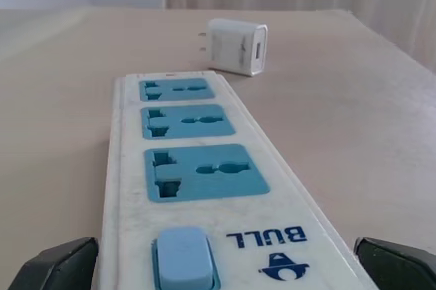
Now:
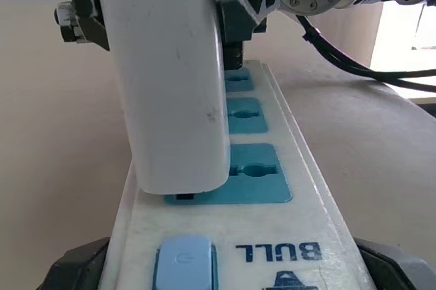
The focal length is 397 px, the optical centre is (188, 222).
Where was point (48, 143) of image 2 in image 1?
hidden
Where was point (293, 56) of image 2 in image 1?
[378, 71]
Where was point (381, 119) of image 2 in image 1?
out of view
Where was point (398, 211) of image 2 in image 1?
out of view
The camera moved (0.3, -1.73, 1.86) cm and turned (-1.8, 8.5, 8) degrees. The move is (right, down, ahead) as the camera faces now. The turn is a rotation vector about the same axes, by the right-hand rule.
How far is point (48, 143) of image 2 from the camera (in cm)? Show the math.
Match in image 1: hidden, so can't triangulate
Depth by eye ≈ 20.5 cm
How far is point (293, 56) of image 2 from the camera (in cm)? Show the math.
Match in image 1: (378, 71)
Lens distortion: small
With the camera's turn undone = (378, 71) rotated by (1.8, -8.5, -8) degrees = (290, 45)
Shift in y = 45 - 56 = -11 px
Pixels from centre = 45 - 222 = -177 px
Depth = (focal length * move down - pixels from centre * move ahead) / shift = (397 * (-1.73) - (-177) * 1.86) / (-11) = (-686.81 - (-329.22)) / (-11) = -357.59 / (-11) = 32.5 cm
